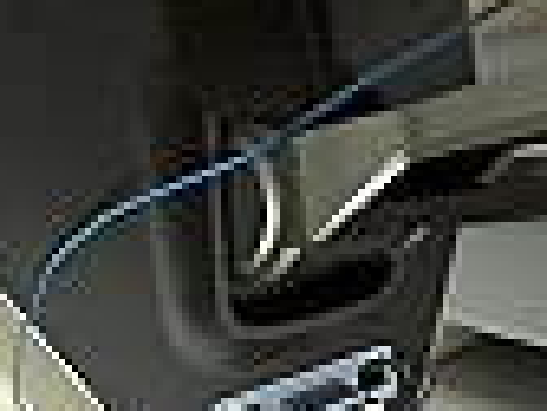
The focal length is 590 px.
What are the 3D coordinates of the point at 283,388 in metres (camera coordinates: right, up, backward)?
(0.008, -0.162, -0.524)

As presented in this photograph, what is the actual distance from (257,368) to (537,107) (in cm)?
29.6

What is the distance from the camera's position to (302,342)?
53.9cm

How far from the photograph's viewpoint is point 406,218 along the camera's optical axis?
0.39 meters

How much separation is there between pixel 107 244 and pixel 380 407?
0.31 metres

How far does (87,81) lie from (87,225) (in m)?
0.11

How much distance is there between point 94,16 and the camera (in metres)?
0.44

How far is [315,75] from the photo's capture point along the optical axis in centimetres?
61.9

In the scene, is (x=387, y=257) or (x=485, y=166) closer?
(x=485, y=166)

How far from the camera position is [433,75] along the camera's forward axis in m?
0.70

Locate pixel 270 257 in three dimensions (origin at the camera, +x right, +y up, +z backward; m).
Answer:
(-0.003, -0.038, -0.433)

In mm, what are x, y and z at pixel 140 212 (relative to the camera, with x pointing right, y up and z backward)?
(-101, -5, -439)

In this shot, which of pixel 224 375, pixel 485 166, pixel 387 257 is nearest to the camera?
pixel 485 166

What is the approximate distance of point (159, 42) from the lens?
0.47 m

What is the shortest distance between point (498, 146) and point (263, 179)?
0.14 meters

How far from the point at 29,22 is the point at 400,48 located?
399mm

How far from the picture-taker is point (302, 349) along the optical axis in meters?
0.54

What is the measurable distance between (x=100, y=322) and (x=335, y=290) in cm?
25.0

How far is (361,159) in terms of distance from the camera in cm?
38.7

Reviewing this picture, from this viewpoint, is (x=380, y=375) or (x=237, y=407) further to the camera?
(x=380, y=375)

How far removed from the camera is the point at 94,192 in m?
0.42

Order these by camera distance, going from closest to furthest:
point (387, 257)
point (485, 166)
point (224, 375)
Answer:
point (485, 166) → point (224, 375) → point (387, 257)

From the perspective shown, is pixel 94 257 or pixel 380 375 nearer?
pixel 94 257
